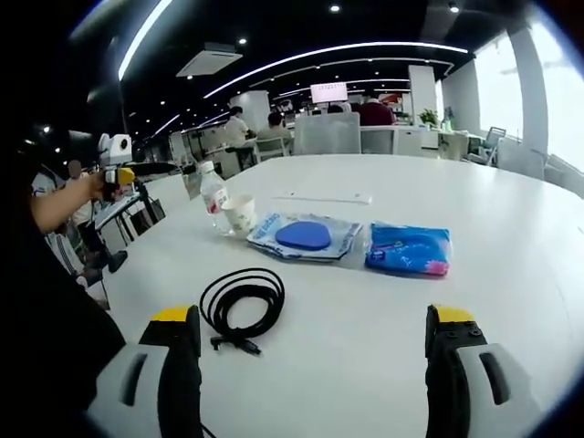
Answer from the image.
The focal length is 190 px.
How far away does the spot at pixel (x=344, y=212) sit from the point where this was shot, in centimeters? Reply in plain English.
The spot at pixel (x=344, y=212) appears at a camera distance of 46.0 cm.
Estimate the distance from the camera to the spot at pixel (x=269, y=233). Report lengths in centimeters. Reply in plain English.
From the lens, the spot at pixel (x=269, y=233) is about 40.2 cm away.
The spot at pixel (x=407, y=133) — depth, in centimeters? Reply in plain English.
The depth of the spot at pixel (x=407, y=133) is 239.6 cm.
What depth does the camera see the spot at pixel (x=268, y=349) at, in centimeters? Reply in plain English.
The z-distance from the camera to the spot at pixel (x=268, y=349) is 19.3 cm.
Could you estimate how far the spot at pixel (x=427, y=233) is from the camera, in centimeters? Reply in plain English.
The distance from the camera to the spot at pixel (x=427, y=233) comes out to 26.0 cm.
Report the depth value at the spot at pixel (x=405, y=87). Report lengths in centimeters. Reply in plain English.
The distance between the lens and the spot at pixel (x=405, y=87) is 424.1 cm.
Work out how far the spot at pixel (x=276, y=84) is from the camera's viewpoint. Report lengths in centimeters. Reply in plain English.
Relative to the camera, the spot at pixel (x=276, y=84) sits at a depth of 489.9 cm.
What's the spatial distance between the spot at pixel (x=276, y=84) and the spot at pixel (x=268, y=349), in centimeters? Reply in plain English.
Measured point to point, the spot at pixel (x=276, y=84) and the spot at pixel (x=268, y=349) are 660.1 cm apart.
